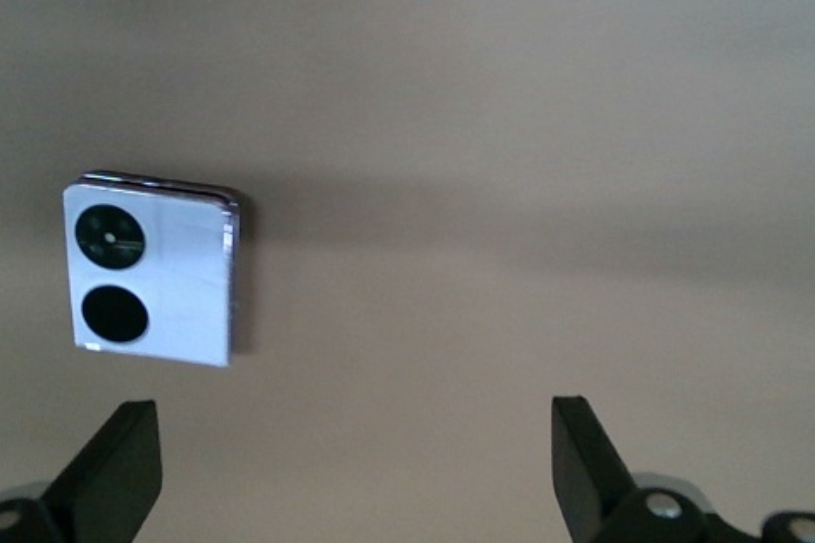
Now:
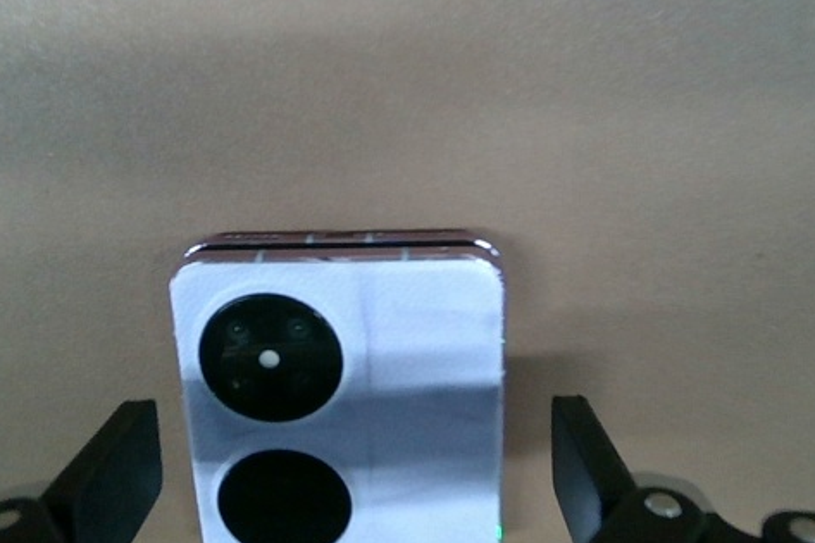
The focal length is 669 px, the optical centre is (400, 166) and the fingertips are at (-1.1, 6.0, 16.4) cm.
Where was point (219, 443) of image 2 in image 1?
[83, 278]
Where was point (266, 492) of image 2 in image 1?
[105, 305]
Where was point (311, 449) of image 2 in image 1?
[128, 286]
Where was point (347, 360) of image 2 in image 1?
[148, 244]
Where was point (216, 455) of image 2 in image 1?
[81, 284]
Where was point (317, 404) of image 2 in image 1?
[132, 264]
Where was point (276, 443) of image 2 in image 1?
[111, 281]
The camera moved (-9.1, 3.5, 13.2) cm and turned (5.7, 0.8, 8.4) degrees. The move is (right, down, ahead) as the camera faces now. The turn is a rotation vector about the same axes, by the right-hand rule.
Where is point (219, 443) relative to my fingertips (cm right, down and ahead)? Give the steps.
Match in image 1: (83, 278)
Lens distortion: small
With the camera's turn undone = (83, 278) rotated by (-5.7, -0.8, -8.4) degrees = (89, 396)
Disparity in x = 89 − 219 = -130 px
Pixels from centre = 89 − 400 = -311 px
Depth = (focal length × move right − pixels from centre × move ahead) / disparity = (669 × (-9.1) − (-311) × 13.2) / (-130) = (-6087.9 − (-4105.2)) / (-130) = -1982.7 / (-130) = 15.3 cm
Right of the camera = (x − centre x) × depth / focal length = (219 − 400) × 15.3 / 669 = -4.1 cm
Down from the camera = (y − centre y) × depth / focal length = (443 − 166) × 15.3 / 669 = 6.3 cm
Offset = (right, down, depth) − fingertips = (-4.1, 6.3, 15.3) − (-1.1, 6.0, 16.4) = (-3.0, 0.3, -1.1) cm
Would closing now pinch that exact spot? maybe
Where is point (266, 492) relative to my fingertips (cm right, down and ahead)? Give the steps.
Match in image 1: (105, 305)
Lens distortion: small
With the camera's turn undone = (105, 305) rotated by (-5.7, -0.8, -8.4) degrees = (114, 421)
Disparity in x = 114 − 266 = -152 px
Pixels from centre = 114 − 400 = -286 px
Depth = (focal length × move right − pixels from centre × move ahead) / disparity = (669 × (-9.1) − (-286) × 13.2) / (-152) = (-6087.9 − (-3775.2)) / (-152) = -2312.7 / (-152) = 15.2 cm
Right of the camera = (x − centre x) × depth / focal length = (266 − 400) × 15.2 / 669 = -3.0 cm
Down from the camera = (y − centre y) × depth / focal length = (492 − 166) × 15.2 / 669 = 7.4 cm
Offset = (right, down, depth) − fingertips = (-3.0, 7.4, 15.2) − (-1.1, 6.0, 16.4) = (-1.9, 1.4, -1.2) cm
Would closing now pinch that exact spot? maybe
